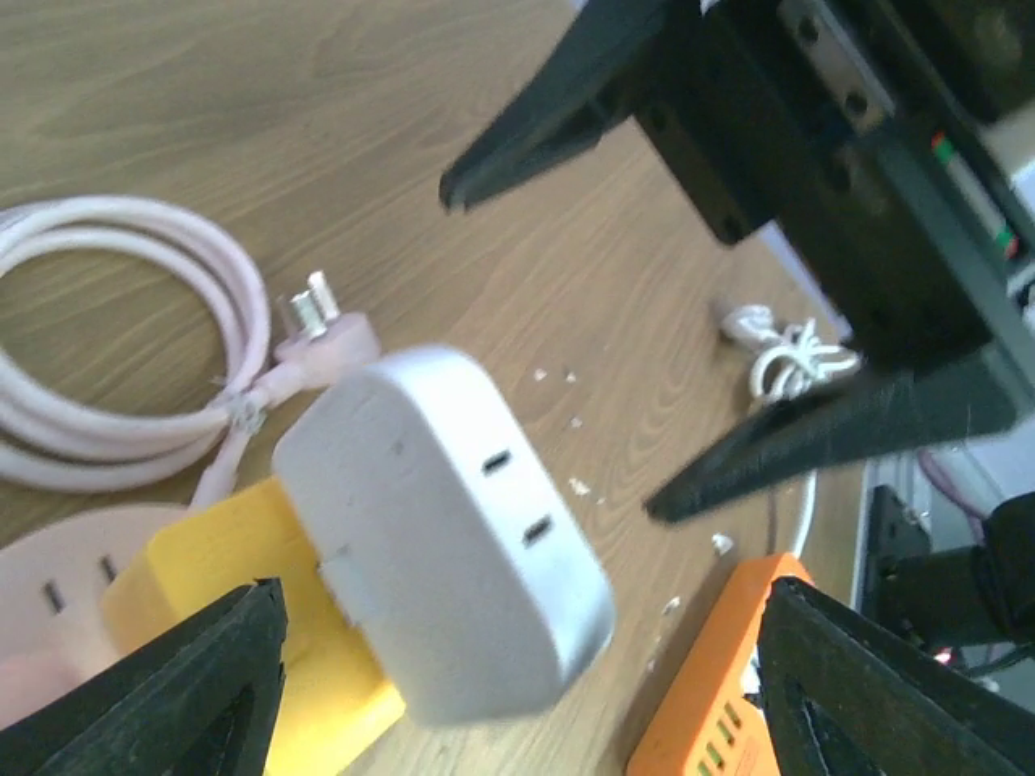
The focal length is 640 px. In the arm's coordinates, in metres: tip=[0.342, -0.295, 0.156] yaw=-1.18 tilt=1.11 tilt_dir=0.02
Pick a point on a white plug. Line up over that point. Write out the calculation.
White plug: pixel (458, 558)
Where the gripper would land: (499, 628)
Gap right in the picture ≈ -0.007 m
Gap up in the picture ≈ 0.010 m
Picture right, in the arm's axes = (cos(yaw), sin(yaw)) = (cos(-1.18), sin(-1.18)) = (0.381, -0.925)
Picture up, in the arm's axes = (-sin(yaw), cos(yaw)) = (0.925, 0.381)
Move = gap right × picture right + gap up × picture up = -0.007 × (0.381, -0.925) + 0.010 × (0.925, 0.381) = (0.007, 0.010) m
Goal = tip + move = (0.342, -0.295) + (0.007, 0.010) = (0.349, -0.285) m
Length of the move = √(0.007² + 0.010²) = 0.012 m
Lined up already (within 0.02 m)? 0.012 < 0.02, so yes
